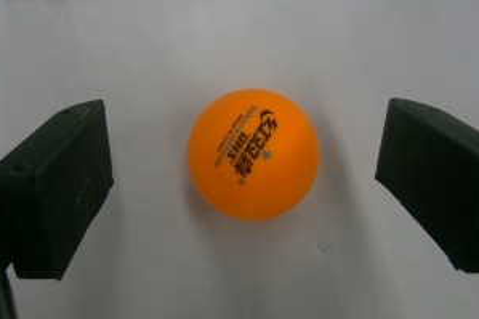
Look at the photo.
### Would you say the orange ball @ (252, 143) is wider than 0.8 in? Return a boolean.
True

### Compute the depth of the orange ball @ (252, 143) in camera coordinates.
3.5 in

